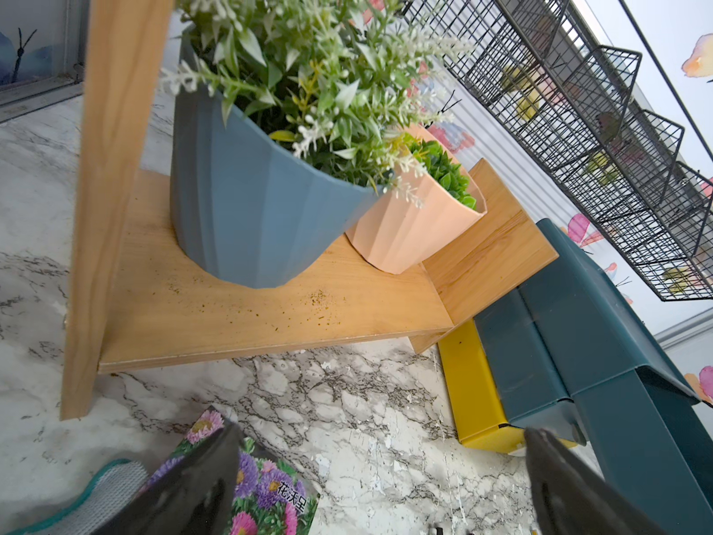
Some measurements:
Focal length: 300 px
Figure out the depth difference between the surface at 293,298 and the closer surface at 242,73
(A) 110 mm (B) 64 mm
(A)
Figure out the depth difference between the surface at 483,345 and the closer surface at 623,508
(A) 327 mm (B) 225 mm
(A)
Figure out the depth difference between the surface at 312,474 and the closer surface at 606,500
(A) 198 mm (B) 101 mm (C) 52 mm (D) 389 mm
(A)
Depth of the surface at 100,331 from the viewer?
(A) 67 mm (B) 659 mm (C) 307 mm (D) 143 mm
(D)
